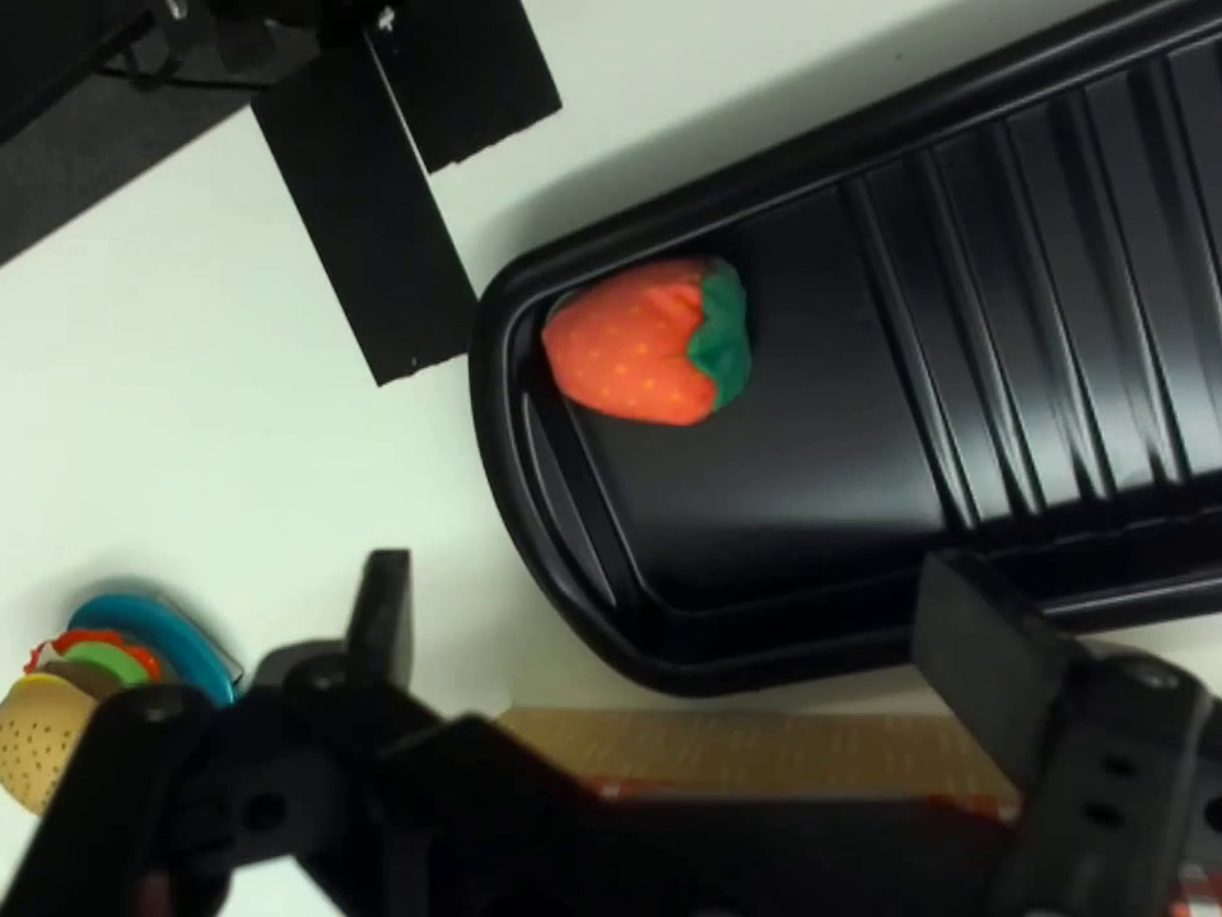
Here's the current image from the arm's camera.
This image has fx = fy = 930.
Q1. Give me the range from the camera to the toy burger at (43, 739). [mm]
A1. 382 millimetres.

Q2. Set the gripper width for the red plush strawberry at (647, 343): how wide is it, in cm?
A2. 5.6 centimetres.

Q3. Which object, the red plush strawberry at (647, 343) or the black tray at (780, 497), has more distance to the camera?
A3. The black tray.

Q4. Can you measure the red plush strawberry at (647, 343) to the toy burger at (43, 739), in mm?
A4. 298 millimetres.

